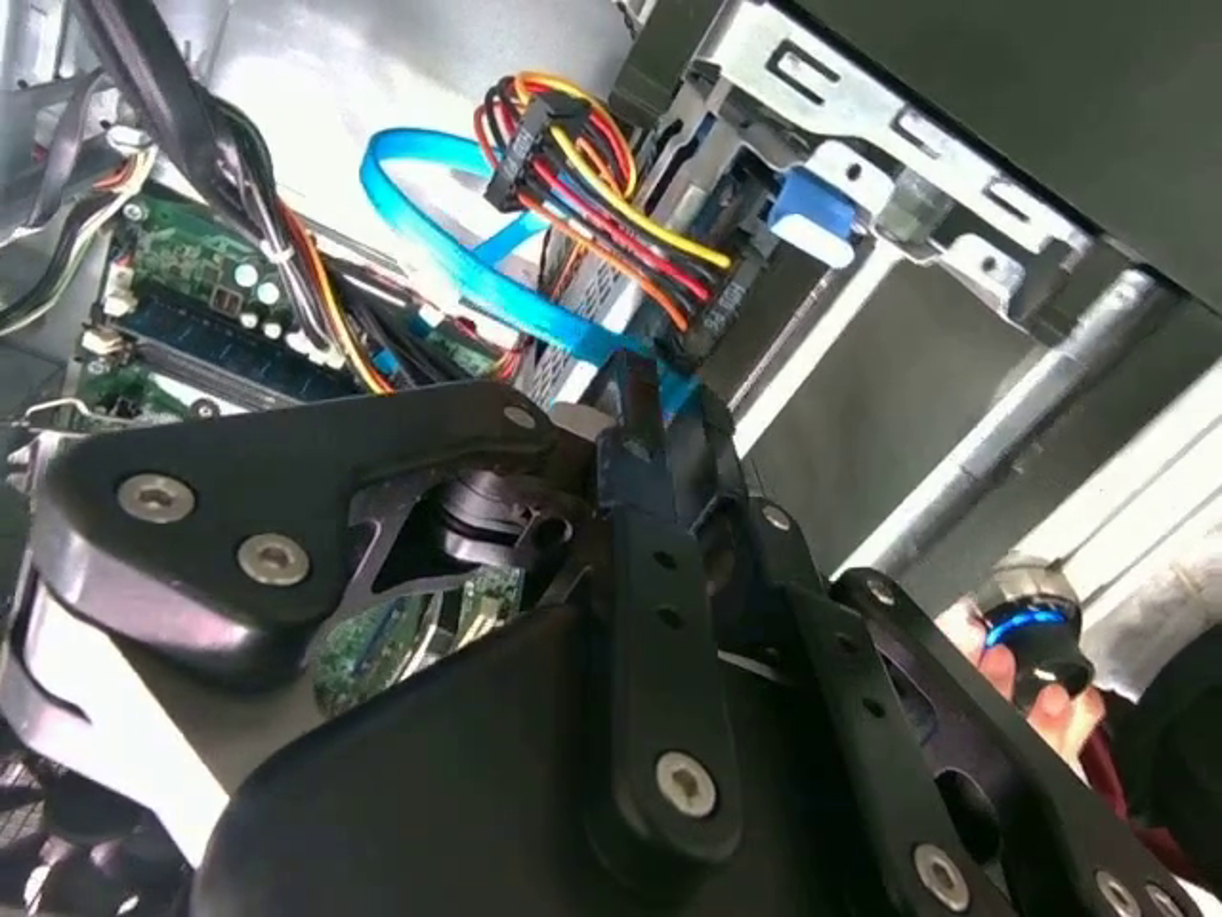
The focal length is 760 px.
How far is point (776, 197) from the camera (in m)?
0.147
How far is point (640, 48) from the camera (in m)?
0.118
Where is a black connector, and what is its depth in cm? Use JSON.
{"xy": [554, 109], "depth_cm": 13.9}
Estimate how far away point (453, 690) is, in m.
0.069
